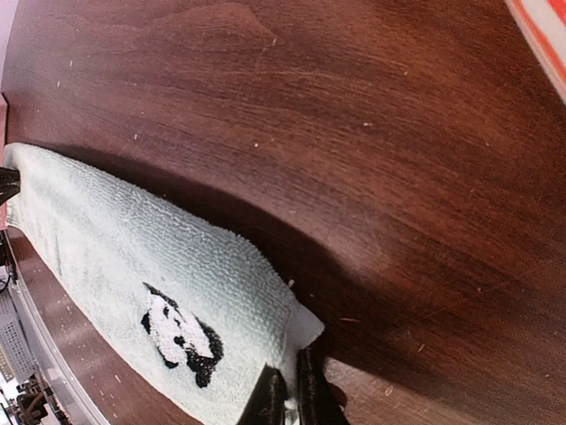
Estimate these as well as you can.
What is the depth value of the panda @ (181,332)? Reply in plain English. The panda @ (181,332) is at a depth of 13.4cm.
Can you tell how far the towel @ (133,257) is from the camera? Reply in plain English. The depth of the towel @ (133,257) is 14.3cm.
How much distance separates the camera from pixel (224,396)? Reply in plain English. In camera coordinates, pixel (224,396) has a depth of 13.0cm.
